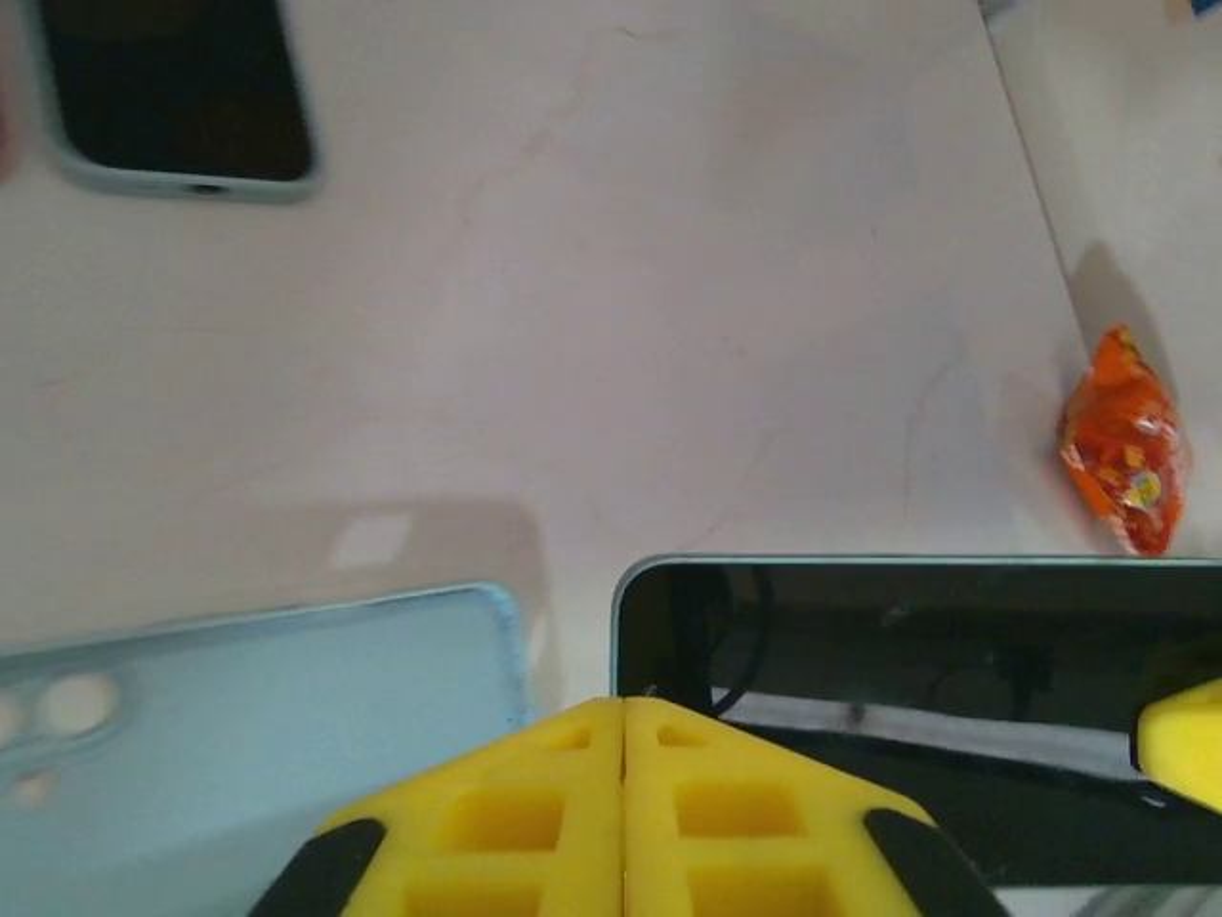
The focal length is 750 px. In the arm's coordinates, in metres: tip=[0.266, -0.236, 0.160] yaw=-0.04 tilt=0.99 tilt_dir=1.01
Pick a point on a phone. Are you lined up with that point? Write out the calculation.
Phone: at (172, 96)
Spot straight below the gripper: (303, 739)
Gap right in the picture ≈ -0.065 m
Gap up in the picture ≈ 0.178 m
Picture right, in the arm's axes = (cos(yaw), sin(yaw)) = (cos(-0.04), sin(-0.04)) = (0.999, -0.040)
Picture up, in the arm's axes = (-sin(yaw), cos(yaw)) = (0.040, 0.999)
Move = gap right · picture right + gap up · picture up = -0.065 · (0.999, -0.040) + 0.178 · (0.040, 0.999) = (-0.058, 0.180) m
Goal = tip + move = (0.266, -0.236) + (-0.058, 0.180) = (0.208, -0.056) m
Distance to move = √((-0.058)² + 0.180²) = 0.189 m
Lined up (within 0.02 m)? 0.189 ≥ 0.02, so no
